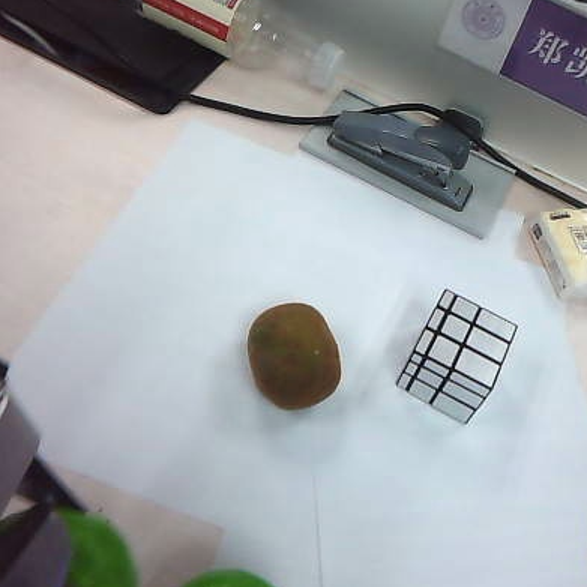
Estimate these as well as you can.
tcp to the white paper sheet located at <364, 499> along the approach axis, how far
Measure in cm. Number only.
23
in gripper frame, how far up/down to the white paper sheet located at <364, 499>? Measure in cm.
29 down
